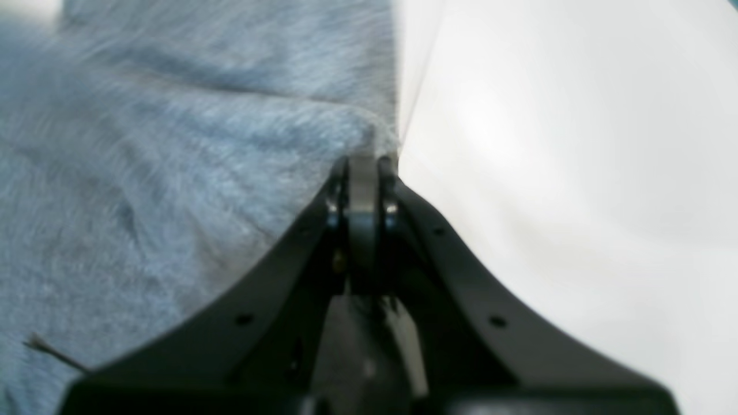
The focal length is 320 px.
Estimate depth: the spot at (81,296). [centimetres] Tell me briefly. The camera is 16.5 cm from the spot at (81,296).
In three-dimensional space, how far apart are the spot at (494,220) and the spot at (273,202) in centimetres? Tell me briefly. My estimate is 10.7 cm.
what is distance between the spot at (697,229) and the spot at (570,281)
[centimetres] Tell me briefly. About 6.4 cm apart.
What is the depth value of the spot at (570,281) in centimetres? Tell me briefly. It's roughly 15.2 cm from the lens.
